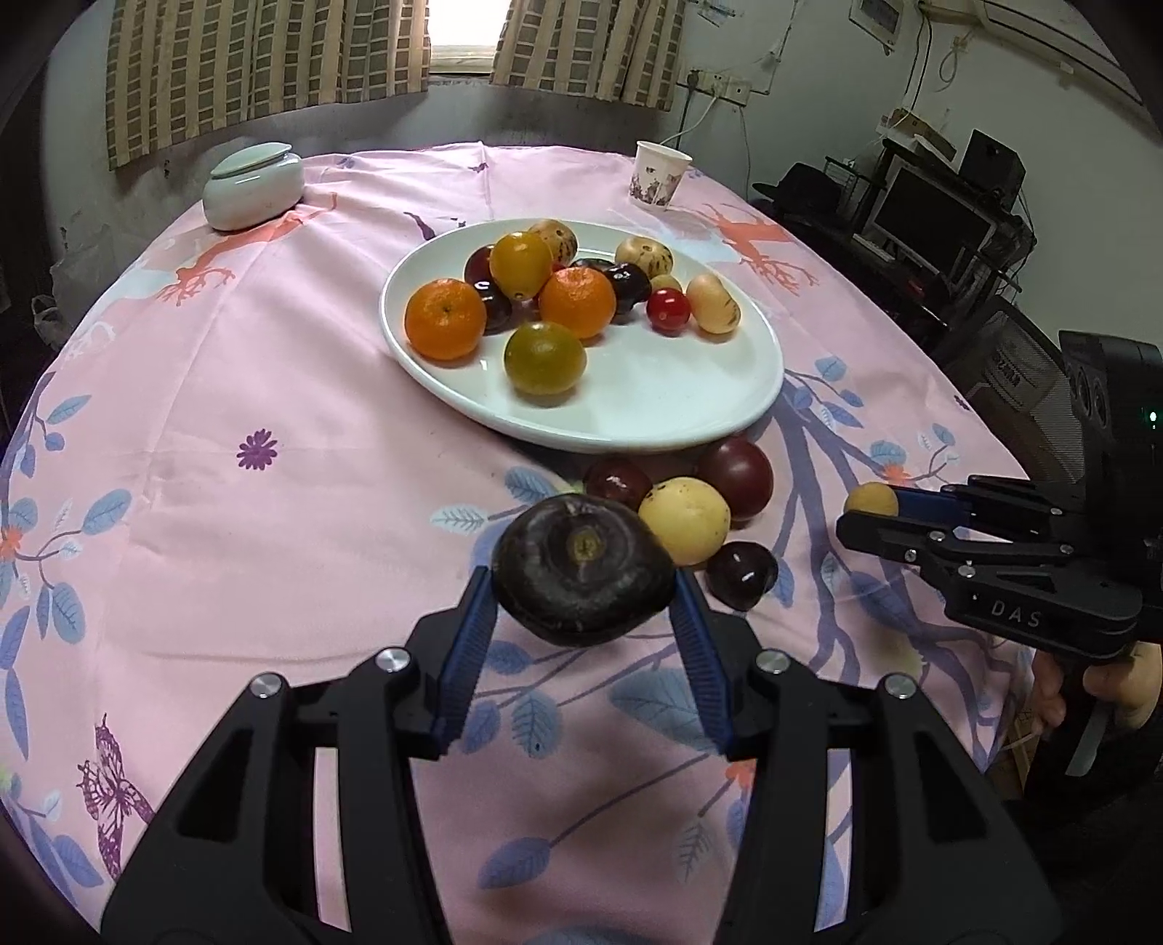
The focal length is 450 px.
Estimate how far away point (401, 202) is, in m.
0.415
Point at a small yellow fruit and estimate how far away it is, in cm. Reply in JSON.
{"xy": [874, 496], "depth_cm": 17.8}
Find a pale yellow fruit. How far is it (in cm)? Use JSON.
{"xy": [688, 516], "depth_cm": 16.8}
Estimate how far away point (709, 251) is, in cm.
42.5
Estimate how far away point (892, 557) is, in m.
0.145
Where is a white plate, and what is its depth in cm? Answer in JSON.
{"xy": [648, 392], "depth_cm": 25.4}
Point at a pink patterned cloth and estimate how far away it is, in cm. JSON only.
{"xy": [232, 490], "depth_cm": 16.8}
